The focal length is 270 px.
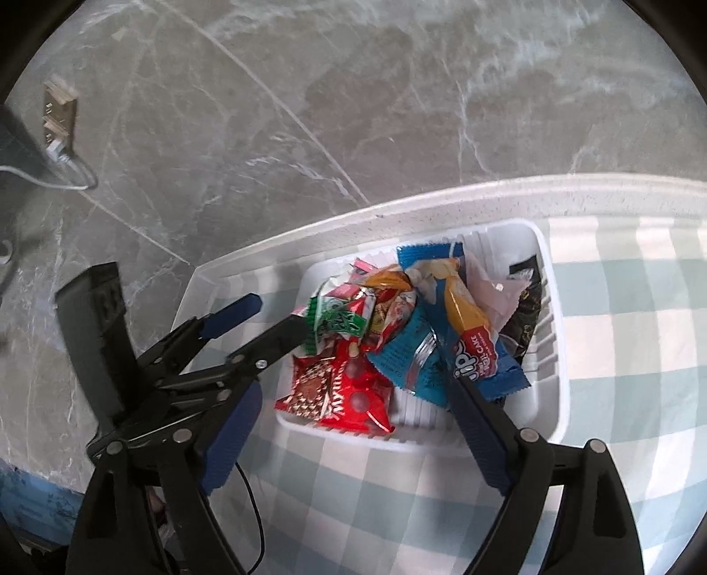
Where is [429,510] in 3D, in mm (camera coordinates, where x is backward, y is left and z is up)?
(-174, -63, -172)

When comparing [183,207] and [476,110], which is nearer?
[476,110]

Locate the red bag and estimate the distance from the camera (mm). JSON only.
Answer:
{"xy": [350, 399], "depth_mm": 212}

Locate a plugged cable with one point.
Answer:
(57, 149)

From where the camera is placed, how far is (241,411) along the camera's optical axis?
8.8 centimetres

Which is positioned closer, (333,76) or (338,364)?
(333,76)

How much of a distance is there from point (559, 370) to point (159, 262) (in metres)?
0.677

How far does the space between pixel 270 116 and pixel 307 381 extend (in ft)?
0.805

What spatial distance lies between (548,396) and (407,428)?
4.82 inches

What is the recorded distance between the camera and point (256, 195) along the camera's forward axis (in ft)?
0.971

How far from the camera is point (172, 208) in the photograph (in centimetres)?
34.2

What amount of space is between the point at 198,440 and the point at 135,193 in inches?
17.98

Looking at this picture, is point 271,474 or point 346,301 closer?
point 346,301

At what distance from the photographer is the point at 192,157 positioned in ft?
0.788

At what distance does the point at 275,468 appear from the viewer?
0.273 m

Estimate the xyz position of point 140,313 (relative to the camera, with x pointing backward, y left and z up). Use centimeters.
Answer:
(-43.9, 45.2, -1.6)

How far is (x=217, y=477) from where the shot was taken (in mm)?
63

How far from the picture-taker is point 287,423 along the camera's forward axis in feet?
0.842

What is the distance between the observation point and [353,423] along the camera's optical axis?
21.6cm

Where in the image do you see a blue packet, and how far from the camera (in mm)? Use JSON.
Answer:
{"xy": [477, 354], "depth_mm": 149}
